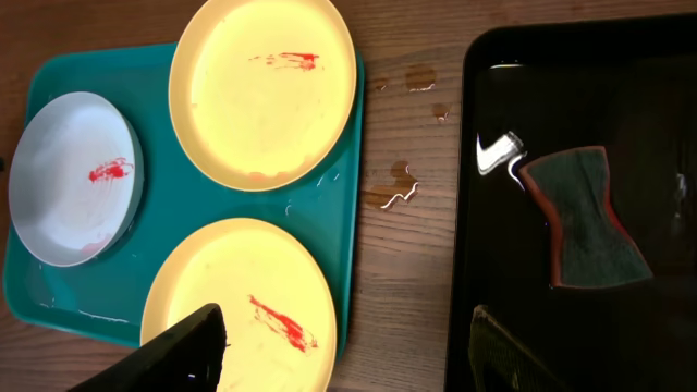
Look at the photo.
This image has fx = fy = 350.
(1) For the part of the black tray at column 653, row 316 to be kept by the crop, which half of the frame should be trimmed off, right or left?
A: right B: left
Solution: B
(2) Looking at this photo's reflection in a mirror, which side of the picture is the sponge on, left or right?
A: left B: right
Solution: A
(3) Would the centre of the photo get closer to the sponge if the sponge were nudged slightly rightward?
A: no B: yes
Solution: A
